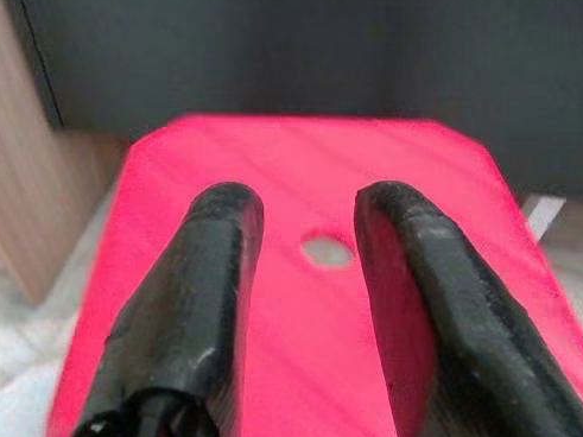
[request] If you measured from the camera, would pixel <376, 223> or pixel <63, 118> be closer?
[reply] Pixel <376, 223>.
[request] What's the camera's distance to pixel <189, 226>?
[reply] 72 millimeters.
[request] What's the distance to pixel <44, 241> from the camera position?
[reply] 708 millimeters.
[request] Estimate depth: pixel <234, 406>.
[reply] 62 millimeters.
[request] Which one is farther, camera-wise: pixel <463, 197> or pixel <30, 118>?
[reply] Pixel <30, 118>.
